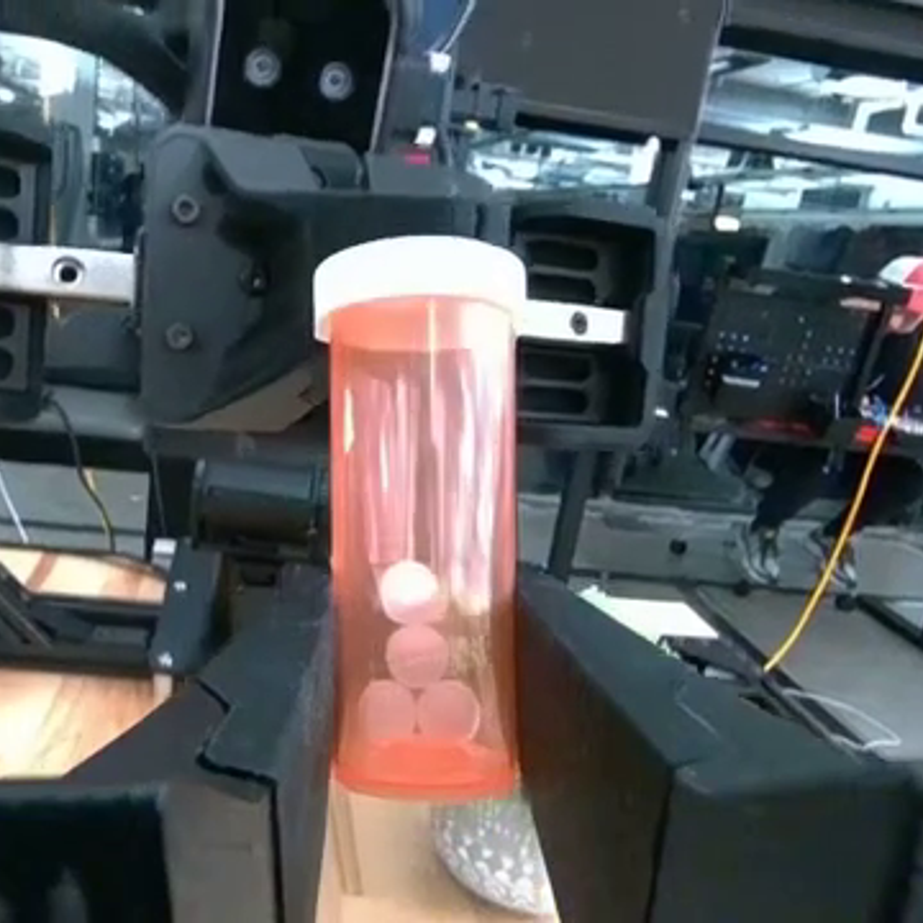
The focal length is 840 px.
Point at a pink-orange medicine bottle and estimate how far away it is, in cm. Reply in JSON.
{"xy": [421, 296], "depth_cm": 9.7}
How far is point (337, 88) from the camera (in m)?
0.196
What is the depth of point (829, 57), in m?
3.427
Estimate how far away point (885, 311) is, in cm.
215.2
